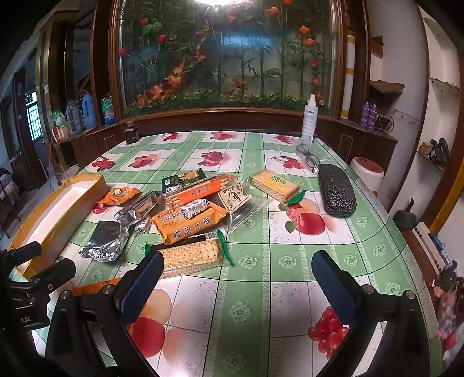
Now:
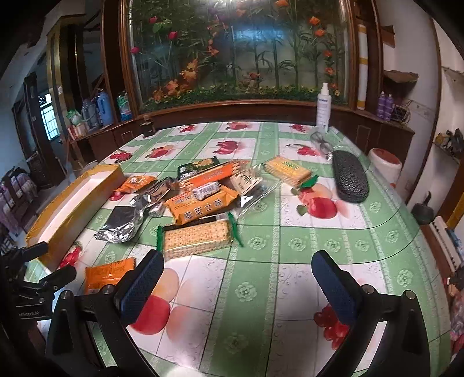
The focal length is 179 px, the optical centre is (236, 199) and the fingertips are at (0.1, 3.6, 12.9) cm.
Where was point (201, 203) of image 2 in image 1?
[190, 222]
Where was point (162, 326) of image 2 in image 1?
[158, 348]
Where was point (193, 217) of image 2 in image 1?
[182, 236]
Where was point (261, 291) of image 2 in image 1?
[255, 311]
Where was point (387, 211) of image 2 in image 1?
[374, 225]
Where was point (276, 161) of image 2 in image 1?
[263, 176]
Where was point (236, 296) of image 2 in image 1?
[230, 316]
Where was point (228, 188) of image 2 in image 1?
[217, 205]
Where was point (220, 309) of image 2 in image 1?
[216, 330]
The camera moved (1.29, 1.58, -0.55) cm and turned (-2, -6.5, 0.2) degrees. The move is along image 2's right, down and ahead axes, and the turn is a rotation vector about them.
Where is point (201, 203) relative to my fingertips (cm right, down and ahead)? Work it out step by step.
In image 1: (190, 222)
Lens distortion: small
Without the rotation = (190, 222) rotated by (2, 6.5, -0.2) degrees = (211, 215)
Disparity in y = 215 - 203 = 12 px
Pixels from centre = 215 - 199 = 16 px
Depth = (focal length · move down - pixels from centre · move ahead) / disparity = (179 · 1.58 - 16 · (-0.55)) / 12 = (282.82 - (-8.8)) / 12 = 291.62 / 12 = 24.3 cm
Right of the camera = (x - centre x) · depth / focal length = (201 - 236) · 24.3 / 179 = -4.8 cm
Down from the camera = (y - centre y) · depth / focal length = (203 - 199) · 24.3 / 179 = 0.5 cm
Offset = (right, down, depth) - fingertips = (-4.8, 0.5, 24.3) - (0.1, 3.6, 12.9) = (-4.9, -3.1, 11.4) cm
Between the fingers? no
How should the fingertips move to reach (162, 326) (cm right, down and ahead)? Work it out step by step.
In image 1: (158, 348)
Lens distortion: too large to triangulate
Depth by eye ≈ 14.0 cm
Right of the camera ≈ -7.8 cm
Down from the camera ≈ 13.1 cm
Offset = (right, down, depth) - fingertips = (-7.8, 13.1, 14.0) - (0.1, 3.6, 12.9) = (-7.9, 9.5, 1.1) cm
Between the fingers? no
